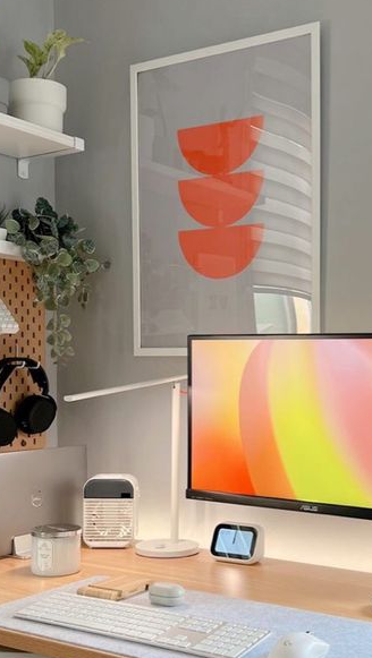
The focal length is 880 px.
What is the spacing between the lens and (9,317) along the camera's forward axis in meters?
2.20

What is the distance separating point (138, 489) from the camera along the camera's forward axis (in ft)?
7.41

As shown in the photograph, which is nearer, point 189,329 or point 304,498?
point 304,498

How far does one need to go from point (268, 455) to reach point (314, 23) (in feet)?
3.18

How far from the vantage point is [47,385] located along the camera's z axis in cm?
231

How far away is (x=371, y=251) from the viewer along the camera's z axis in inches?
75.0

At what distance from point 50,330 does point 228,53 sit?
856 mm

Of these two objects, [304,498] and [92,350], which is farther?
[92,350]

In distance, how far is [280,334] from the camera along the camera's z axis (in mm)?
1844

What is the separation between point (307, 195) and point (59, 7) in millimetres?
1011

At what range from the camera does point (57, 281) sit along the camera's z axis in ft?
7.38

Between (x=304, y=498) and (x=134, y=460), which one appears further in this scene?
(x=134, y=460)

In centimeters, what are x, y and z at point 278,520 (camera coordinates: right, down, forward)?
(22, 45, 202)

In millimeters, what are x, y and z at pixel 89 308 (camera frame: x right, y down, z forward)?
(-264, -54, 2426)

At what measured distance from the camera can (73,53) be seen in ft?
8.14

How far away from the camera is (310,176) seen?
199 cm

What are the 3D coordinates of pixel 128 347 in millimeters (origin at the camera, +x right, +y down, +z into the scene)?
(-151, 49, 2334)

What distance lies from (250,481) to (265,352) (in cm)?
28

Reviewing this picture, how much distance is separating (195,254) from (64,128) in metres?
0.59

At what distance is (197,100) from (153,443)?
0.87 metres

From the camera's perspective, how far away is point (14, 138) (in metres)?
2.20
